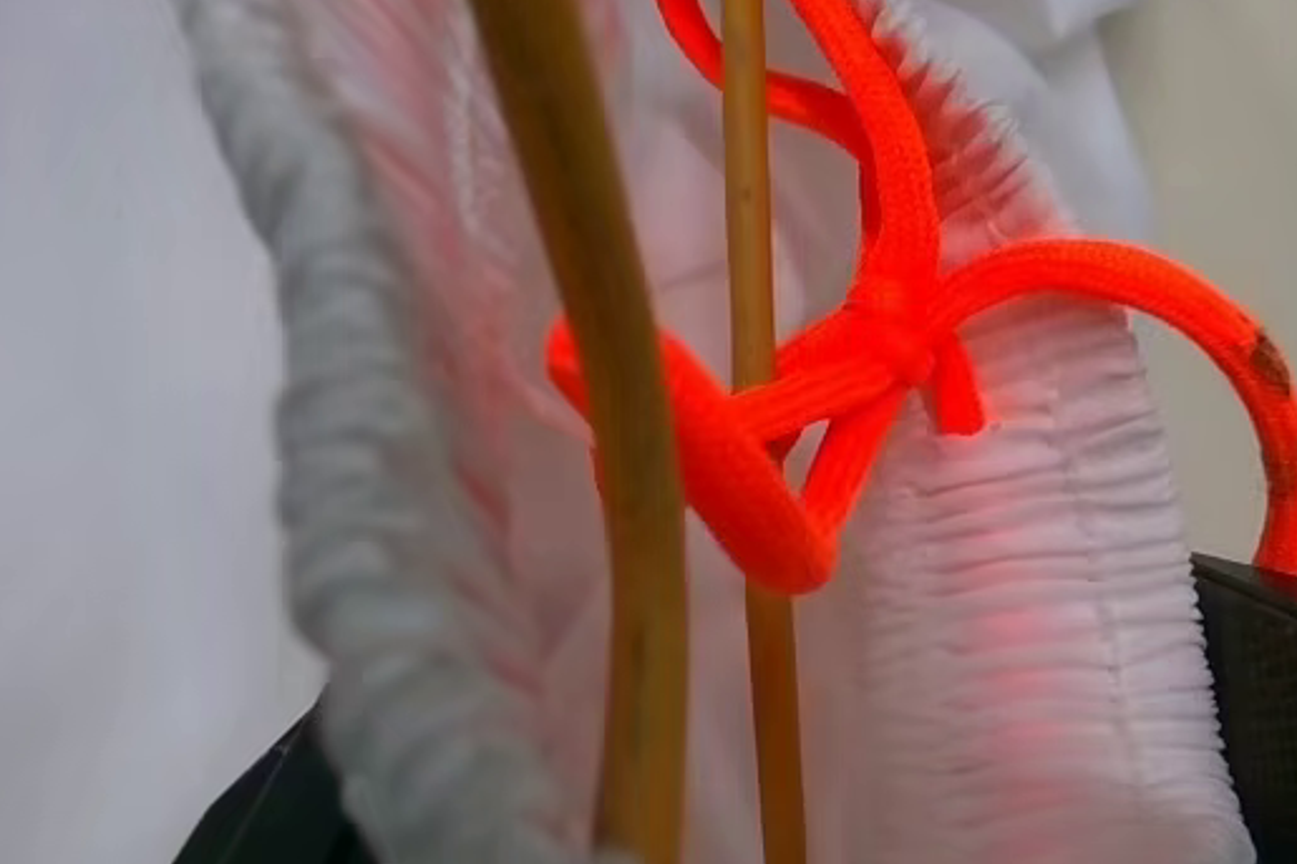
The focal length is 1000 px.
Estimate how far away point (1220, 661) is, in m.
0.081
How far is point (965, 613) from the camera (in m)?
0.085
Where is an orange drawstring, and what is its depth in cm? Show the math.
Pixel: (847, 374)
Endpoints: (750, 577), (1037, 239)
Size in the image = sqrt((1037 - 750)**2 + (577 - 239)**2) = 443 px
Physical size ~ 3.9 cm
Depth = focal length * physical size / size in the image = 1000 * 3.9 / 443 = 8.8 cm
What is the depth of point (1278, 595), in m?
0.077
